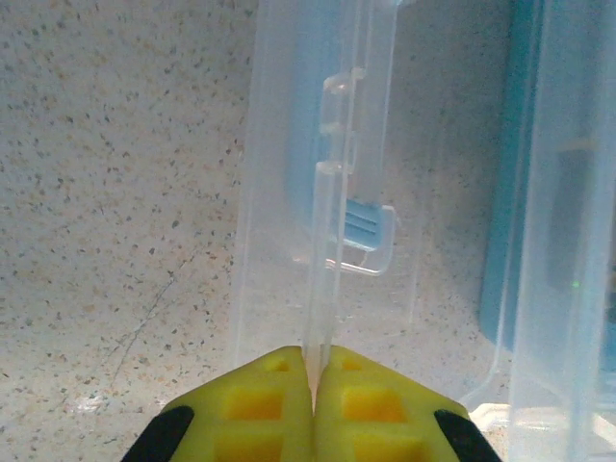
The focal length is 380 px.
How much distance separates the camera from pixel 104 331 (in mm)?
196

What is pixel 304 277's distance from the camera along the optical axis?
0.223 meters

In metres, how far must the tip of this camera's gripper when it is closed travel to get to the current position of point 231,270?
0.127

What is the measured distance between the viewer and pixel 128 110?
19.4 centimetres

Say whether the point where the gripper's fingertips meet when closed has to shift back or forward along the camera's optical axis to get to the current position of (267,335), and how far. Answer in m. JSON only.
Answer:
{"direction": "forward", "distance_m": 0.125}

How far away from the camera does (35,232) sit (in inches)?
7.33

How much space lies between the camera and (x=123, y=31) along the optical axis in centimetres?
19.2

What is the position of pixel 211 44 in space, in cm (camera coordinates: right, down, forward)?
(-5.3, -10.1, 20.3)

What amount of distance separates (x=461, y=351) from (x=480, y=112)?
0.529 ft

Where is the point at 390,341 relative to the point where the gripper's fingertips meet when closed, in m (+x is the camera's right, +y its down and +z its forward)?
(0.051, 0.036, 0.145)

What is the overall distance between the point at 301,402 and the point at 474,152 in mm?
228

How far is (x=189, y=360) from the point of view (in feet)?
0.682

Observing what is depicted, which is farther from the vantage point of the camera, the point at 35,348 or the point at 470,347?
the point at 470,347

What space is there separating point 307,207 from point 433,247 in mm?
88

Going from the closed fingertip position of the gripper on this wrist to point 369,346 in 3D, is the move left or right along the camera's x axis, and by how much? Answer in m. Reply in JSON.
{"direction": "right", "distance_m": 0.037}

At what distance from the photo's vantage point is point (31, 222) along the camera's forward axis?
0.186m

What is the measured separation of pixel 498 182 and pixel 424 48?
0.100 m

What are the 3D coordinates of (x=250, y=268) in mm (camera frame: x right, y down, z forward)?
(-33, 21, 214)

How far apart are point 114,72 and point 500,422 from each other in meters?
0.329

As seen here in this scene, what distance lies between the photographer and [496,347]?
25.9 centimetres

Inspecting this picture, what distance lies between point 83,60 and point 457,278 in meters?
0.252

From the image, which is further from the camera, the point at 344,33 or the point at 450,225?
the point at 450,225

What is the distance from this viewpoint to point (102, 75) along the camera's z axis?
191 mm

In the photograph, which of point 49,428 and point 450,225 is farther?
point 450,225

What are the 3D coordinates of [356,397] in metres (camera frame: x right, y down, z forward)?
(0.009, 0.031, 0.070)
